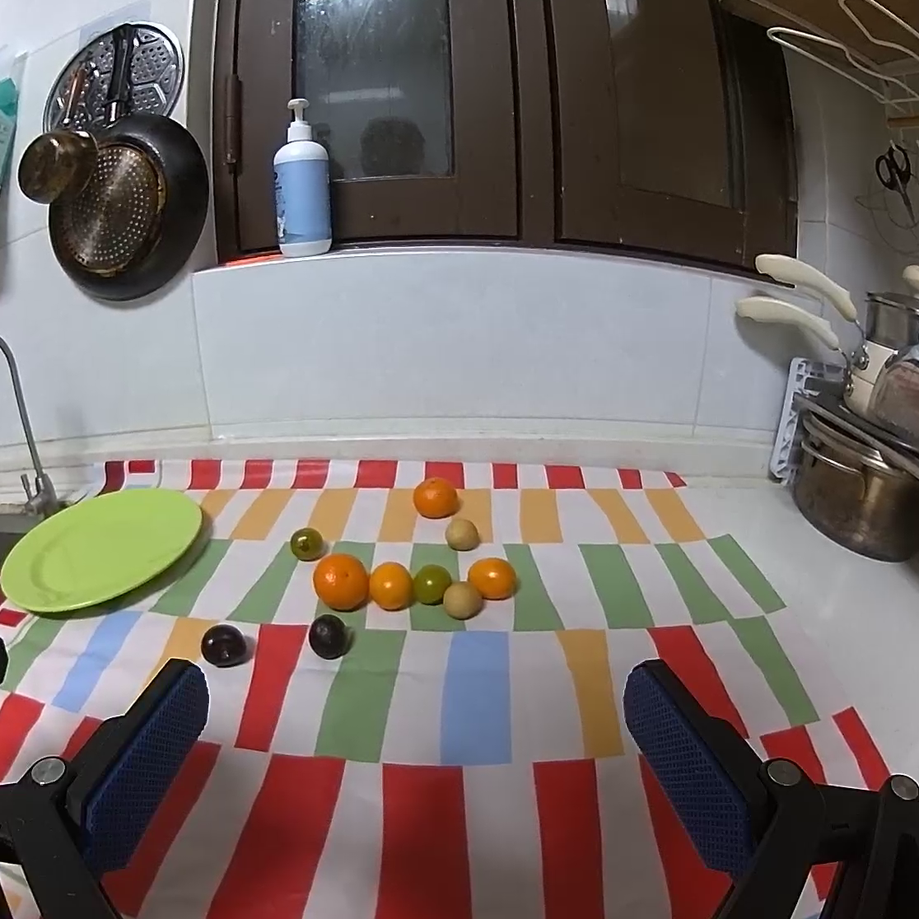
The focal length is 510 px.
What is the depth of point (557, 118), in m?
0.45
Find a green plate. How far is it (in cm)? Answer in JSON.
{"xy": [100, 549], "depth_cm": 43.7}
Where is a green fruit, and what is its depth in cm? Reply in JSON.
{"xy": [433, 579], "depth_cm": 36.6}
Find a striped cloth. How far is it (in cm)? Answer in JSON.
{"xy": [433, 821], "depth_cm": 21.7}
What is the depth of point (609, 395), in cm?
54.3
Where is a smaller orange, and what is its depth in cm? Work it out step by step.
Location: (337, 579)
Opposite edges: (313, 582), (368, 582)
Apparent size = 368 - 313 = 55 px
Physical size ≈ 4.0 cm
Distance from the camera = focal length * physical size / apparent size = 510 * 4.0 / 55 = 37.1 cm
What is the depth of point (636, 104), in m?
0.42
